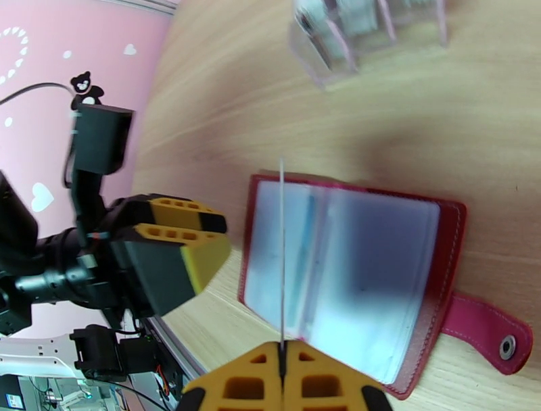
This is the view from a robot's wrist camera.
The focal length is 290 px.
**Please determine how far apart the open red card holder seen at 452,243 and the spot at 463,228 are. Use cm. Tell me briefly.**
They're about 0.8 cm apart.

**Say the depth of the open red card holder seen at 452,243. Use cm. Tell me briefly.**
Maybe 10.7 cm.

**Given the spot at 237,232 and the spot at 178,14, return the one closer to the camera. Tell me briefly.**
The spot at 237,232, I think.

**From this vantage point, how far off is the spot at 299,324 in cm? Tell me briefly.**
I'd estimate 16.8 cm.

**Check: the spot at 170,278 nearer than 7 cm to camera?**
no

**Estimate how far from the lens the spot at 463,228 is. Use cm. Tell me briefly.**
10.5 cm or so.

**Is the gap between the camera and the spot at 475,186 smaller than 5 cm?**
no

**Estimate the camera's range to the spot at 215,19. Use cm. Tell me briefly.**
33.5 cm from the camera.

